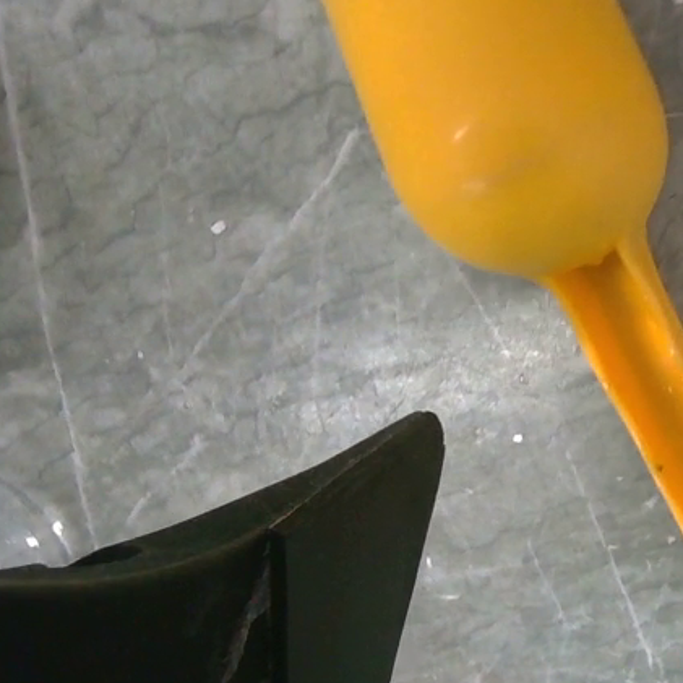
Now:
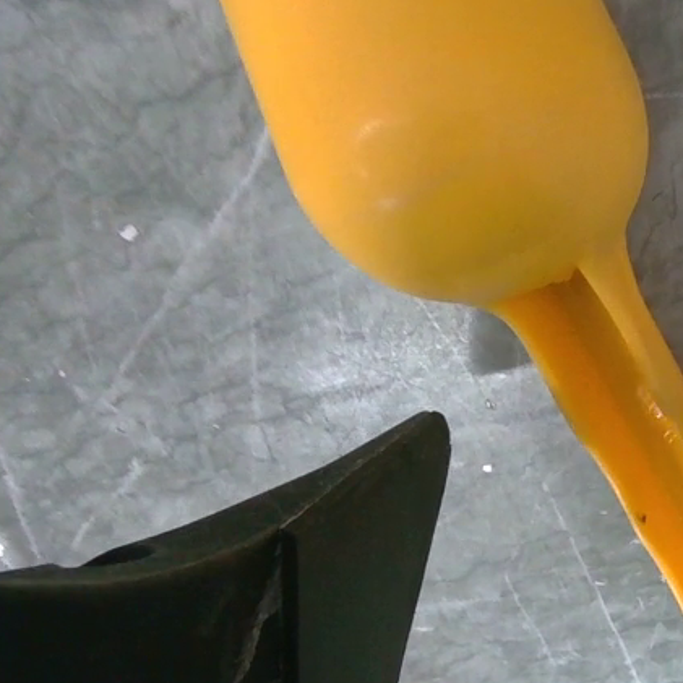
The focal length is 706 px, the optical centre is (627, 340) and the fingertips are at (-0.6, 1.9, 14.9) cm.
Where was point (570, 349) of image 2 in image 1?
[604, 321]
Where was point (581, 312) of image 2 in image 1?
[612, 290]
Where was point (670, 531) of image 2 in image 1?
out of view
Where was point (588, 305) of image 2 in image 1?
[618, 284]
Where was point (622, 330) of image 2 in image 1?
[650, 303]
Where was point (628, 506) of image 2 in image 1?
[649, 461]
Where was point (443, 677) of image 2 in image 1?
[465, 646]
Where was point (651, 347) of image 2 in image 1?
[670, 322]
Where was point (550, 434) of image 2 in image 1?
[575, 405]
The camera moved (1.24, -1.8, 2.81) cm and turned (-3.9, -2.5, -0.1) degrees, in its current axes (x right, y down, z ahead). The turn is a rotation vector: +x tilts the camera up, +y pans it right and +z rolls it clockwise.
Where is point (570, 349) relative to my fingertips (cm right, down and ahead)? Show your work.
Same point in image 1: (604, 321)
Lens distortion: small
Corrected for the turn = (604, 321) rotated by (3.9, 2.5, 0.1) degrees = (635, 273)
Parallax in y = 273 - 349 = -76 px
Pixels from centre = 273 - 340 = -67 px
Depth = (focal length · move down - pixels from centre · move ahead) / parallax = (706 · (-1.8) - (-67) · 2.81) / (-76) = (-1270.8 - (-188.27)) / (-76) = -1082.53 / (-76) = 14.2 cm
Right of the camera = (x - centre x) · depth / focal length = (570 - 627) · 14.2 / 706 = -1.1 cm
Down from the camera = (y - centre y) · depth / focal length = (349 - 340) · 14.2 / 706 = 0.2 cm
Offset = (right, down, depth) - fingertips = (-1.1, 0.2, 14.2) - (-0.6, 1.9, 14.9) = (-0.5, -1.7, -0.7) cm
Between the fingers? maybe
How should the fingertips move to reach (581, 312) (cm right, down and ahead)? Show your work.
Same point in image 1: (612, 290)
Lens distortion: small
Corrected for the turn = (612, 290) rotated by (3.9, 2.5, 0.1) degrees = (643, 241)
Parallax in y = 241 - 312 = -71 px
Pixels from centre = 241 - 340 = -99 px
Depth = (focal length · move down - pixels from centre · move ahead) / parallax = (706 · (-1.8) - (-99) · 2.81) / (-71) = (-1270.8 - (-278.19)) / (-71) = -992.61 / (-71) = 14.0 cm
Right of the camera = (x - centre x) · depth / focal length = (581 - 627) · 14.0 / 706 = -0.9 cm
Down from the camera = (y - centre y) · depth / focal length = (312 - 340) · 14.0 / 706 = -0.6 cm
Offset = (right, down, depth) - fingertips = (-0.9, -0.6, 14.0) - (-0.6, 1.9, 14.9) = (-0.3, -2.5, -0.9) cm
Between the fingers? no
